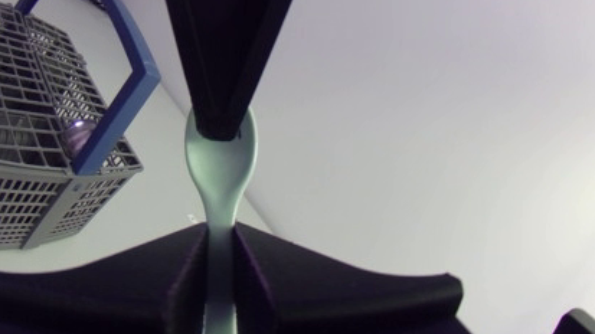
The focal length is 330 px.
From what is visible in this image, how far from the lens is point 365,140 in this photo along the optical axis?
721mm

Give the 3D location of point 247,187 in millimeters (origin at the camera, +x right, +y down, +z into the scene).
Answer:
(-120, 51, 782)

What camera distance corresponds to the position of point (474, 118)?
661 mm

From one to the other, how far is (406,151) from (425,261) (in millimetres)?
252

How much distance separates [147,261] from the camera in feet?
0.192

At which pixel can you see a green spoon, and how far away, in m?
(219,160), 0.106 m

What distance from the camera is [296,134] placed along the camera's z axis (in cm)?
75.5

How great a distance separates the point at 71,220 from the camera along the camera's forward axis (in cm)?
24.2

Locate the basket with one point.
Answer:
(23, 133)

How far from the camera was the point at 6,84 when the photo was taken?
165 mm

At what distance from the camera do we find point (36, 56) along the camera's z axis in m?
0.212

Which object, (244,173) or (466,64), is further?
(466,64)

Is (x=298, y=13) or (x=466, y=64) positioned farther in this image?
(x=298, y=13)

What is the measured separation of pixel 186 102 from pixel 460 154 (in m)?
0.691

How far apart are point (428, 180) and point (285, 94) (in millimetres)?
384

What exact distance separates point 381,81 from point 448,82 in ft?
0.529

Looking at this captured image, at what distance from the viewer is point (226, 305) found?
0.094 m

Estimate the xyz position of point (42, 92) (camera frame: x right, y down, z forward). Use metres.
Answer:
(-0.197, -0.057, 0.194)

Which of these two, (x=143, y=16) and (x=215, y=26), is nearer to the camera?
(x=215, y=26)
